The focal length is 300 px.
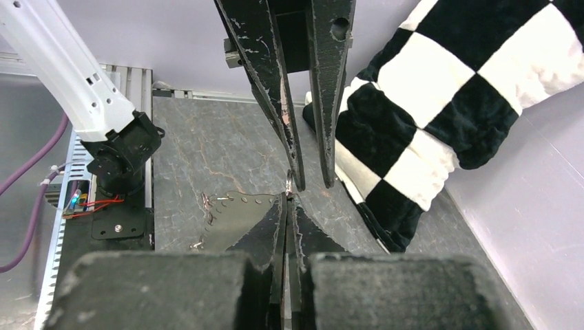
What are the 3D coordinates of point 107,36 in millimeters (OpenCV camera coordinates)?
(-370, -263, 596)

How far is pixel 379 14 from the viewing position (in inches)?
27.84

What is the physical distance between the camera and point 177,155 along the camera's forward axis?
565 millimetres

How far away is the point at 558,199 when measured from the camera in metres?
0.59

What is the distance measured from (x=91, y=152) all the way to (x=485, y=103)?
64.2 centimetres

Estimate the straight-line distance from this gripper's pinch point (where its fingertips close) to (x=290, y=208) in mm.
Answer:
31

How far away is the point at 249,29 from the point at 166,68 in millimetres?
644

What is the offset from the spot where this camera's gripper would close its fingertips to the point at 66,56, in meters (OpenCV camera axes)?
(-0.239, -0.135, 0.167)

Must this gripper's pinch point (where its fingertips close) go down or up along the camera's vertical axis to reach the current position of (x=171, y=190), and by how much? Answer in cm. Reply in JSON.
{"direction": "down", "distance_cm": 2.5}

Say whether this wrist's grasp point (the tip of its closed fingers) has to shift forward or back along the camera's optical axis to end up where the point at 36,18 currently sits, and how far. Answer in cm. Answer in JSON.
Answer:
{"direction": "forward", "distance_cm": 14.0}

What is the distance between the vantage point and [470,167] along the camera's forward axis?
583mm

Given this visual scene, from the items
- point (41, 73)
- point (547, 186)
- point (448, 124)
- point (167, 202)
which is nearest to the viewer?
point (41, 73)

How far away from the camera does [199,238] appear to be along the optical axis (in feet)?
1.58

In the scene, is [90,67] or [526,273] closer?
[90,67]

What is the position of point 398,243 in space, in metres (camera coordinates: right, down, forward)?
(0.217, 0.155, 0.596)

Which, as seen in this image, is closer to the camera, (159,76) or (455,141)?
(455,141)

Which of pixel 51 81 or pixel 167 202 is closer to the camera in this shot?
pixel 51 81

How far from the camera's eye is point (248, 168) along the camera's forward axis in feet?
1.98

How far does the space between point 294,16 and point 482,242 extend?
76.6cm

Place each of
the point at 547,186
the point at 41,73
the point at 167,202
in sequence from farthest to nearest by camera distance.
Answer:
the point at 547,186 → the point at 167,202 → the point at 41,73

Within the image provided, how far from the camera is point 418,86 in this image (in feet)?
1.84

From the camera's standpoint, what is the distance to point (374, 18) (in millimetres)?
715

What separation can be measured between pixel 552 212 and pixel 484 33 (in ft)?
1.28

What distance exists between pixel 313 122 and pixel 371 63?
0.18 metres

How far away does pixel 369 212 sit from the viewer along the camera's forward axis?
620 mm

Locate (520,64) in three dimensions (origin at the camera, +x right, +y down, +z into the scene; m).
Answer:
(0.396, -0.175, 0.508)

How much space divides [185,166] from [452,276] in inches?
22.35
